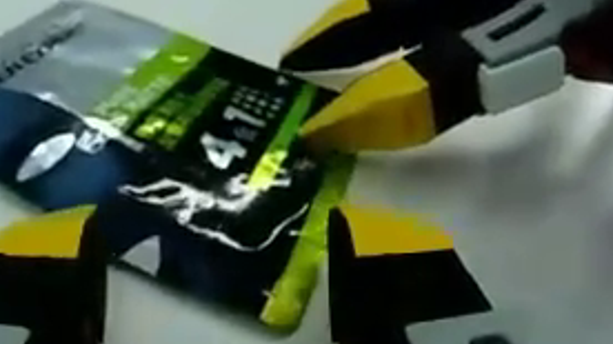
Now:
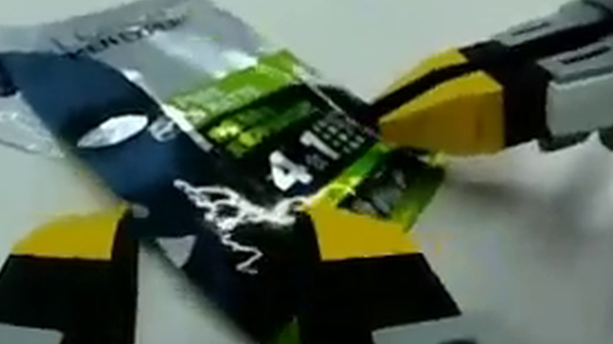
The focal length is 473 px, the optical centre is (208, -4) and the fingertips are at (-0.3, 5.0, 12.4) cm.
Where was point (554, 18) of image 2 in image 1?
out of view
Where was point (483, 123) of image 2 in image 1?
[412, 118]
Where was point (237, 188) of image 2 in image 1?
[180, 179]
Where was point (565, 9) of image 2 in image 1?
out of view
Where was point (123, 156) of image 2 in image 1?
[61, 178]
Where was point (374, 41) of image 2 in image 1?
[287, 3]
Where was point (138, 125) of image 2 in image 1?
[67, 143]
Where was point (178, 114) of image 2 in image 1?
[102, 123]
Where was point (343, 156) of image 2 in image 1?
[268, 122]
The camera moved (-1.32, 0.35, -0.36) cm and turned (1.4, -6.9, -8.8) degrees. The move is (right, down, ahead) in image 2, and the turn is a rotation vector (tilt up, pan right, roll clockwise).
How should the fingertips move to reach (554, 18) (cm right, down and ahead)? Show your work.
In image 1: out of view, so can't triangulate
Depth by eye ~ 18.3 cm
Right of the camera ~ 16.6 cm
Down from the camera ~ 1.1 cm
From the fingertips = (right, down, depth) - fingertips = (16.6, 1.1, 18.3) - (-0.3, 5.0, 12.4) = (16.9, -3.9, 5.9) cm
Is that point where the fingertips would close? no
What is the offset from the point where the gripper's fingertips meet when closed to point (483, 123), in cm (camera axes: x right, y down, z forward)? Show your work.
In image 1: (412, 118)
Lens distortion: too large to triangulate
Depth by eye ~ 14.0 cm
Right of the camera ~ 9.5 cm
Down from the camera ~ 4.4 cm
From the fingertips = (right, down, depth) - fingertips = (9.5, 4.4, 14.0) - (-0.3, 5.0, 12.4) = (9.8, -0.6, 1.6) cm
Is that point where the fingertips would close? no
